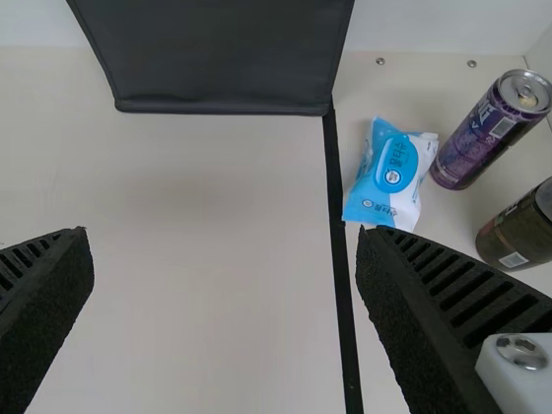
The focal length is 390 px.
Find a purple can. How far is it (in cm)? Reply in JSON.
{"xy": [488, 135], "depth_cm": 40.8}
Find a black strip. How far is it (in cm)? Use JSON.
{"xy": [342, 272], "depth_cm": 45.2}
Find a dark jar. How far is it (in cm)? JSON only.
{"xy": [526, 227], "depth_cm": 37.9}
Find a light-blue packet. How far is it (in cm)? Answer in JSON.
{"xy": [393, 175], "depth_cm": 44.4}
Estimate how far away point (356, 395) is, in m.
0.40
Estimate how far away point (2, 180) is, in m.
0.50
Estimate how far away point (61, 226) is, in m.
0.47
